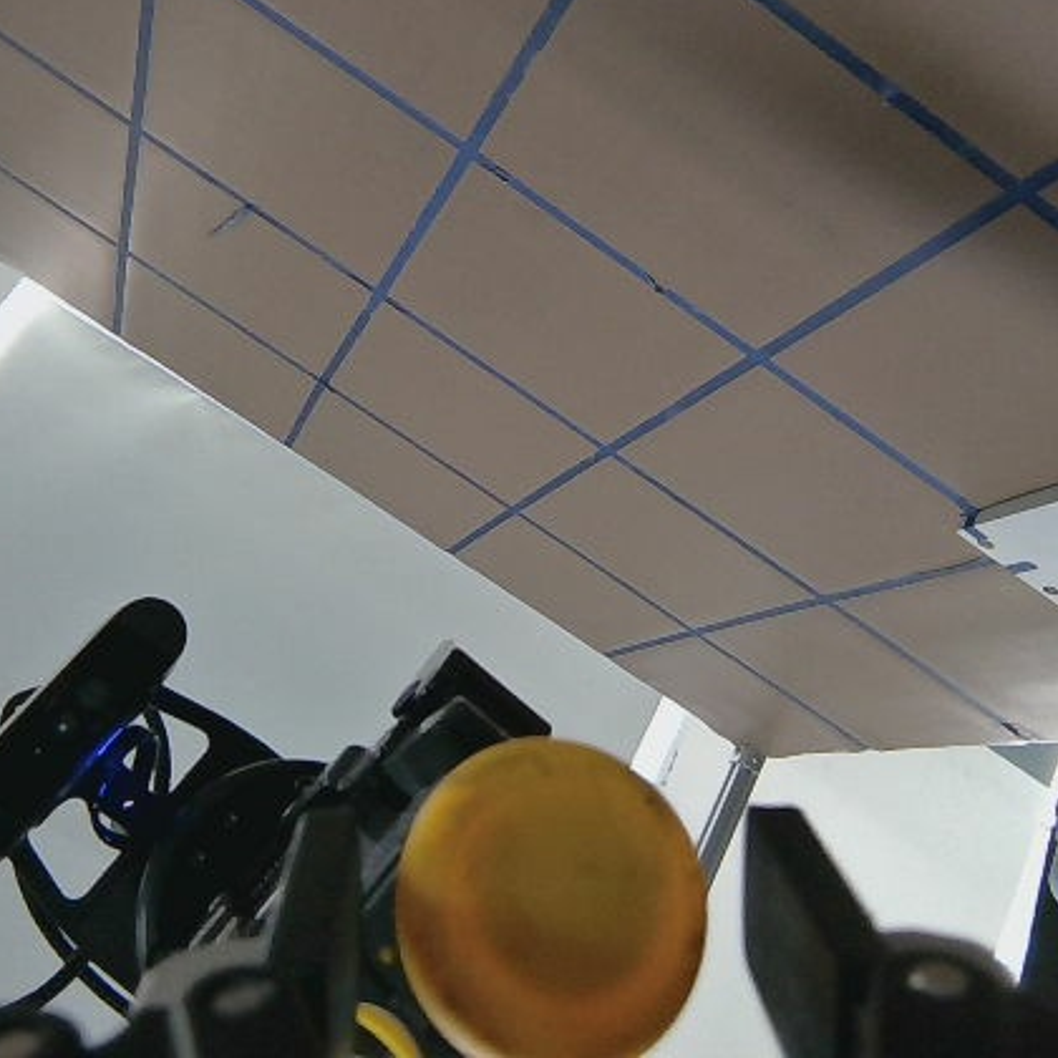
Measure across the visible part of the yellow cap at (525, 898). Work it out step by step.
Actual size: about 3.7 cm
Opposite edges: (396, 898), (704, 898)
Size in pixels = 704 - 396 = 308 px
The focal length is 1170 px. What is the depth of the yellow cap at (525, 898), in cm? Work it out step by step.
Distance = focal length * actual size / size in pixels = 1170 * 3.7 / 308 = 14.1 cm
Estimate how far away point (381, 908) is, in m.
0.226
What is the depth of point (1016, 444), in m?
0.736
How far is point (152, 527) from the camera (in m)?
2.258
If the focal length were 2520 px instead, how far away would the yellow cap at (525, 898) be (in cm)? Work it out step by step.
Distance = focal length * actual size / size in pixels = 2520 * 3.7 / 308 = 30.3 cm
